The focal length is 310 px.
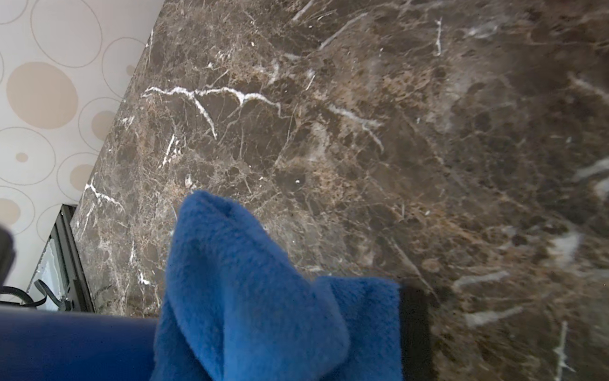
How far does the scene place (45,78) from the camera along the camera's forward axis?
0.483 m

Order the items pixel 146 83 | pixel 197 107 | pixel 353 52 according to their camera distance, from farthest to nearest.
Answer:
pixel 146 83 > pixel 197 107 > pixel 353 52

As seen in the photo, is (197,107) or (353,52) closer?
(353,52)

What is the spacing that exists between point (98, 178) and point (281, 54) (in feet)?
1.303

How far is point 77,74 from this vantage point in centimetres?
51.4

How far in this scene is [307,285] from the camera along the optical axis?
75 mm

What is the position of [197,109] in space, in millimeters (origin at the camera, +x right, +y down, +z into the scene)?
(-130, -90, 367)

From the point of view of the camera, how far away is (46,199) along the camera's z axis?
546 millimetres

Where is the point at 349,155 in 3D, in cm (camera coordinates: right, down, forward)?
(3.0, -2.2, 23.4)

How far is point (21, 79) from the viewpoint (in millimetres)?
461

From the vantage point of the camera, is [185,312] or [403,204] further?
[403,204]

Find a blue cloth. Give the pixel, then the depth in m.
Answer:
[253,309], 0.071 m

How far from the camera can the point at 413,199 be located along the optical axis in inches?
7.95

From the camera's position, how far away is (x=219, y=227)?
0.259 feet

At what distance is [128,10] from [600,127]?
636mm

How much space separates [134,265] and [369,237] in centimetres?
30.1

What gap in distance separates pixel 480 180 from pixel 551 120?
0.038m

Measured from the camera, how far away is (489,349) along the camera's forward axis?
16.1 centimetres
